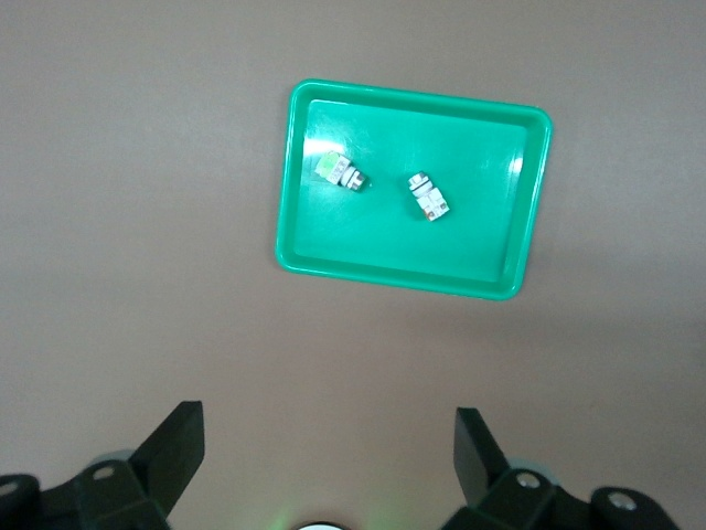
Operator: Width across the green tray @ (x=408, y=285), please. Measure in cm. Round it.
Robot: 34 cm
